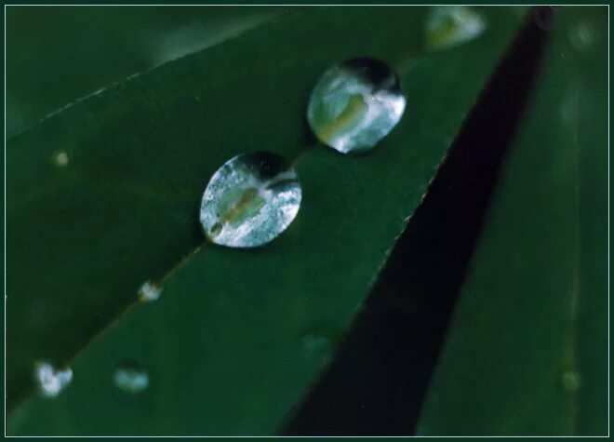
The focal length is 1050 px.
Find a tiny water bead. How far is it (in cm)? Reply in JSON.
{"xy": [250, 200], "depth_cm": 3.8}
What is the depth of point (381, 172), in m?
0.037
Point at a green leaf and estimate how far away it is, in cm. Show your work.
Pixel: (152, 223)
Edge pixels: (10, 398), (516, 11)
Span in the image = √((516 - 10)² + (398 - 11)²) = 637 px
Physical span ≈ 2.2 cm
Depth = focal length × physical span / span in the image = 1050 × 2.2 / 637 = 3.6 cm
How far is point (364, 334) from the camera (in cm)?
3.8
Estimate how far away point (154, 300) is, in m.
0.036
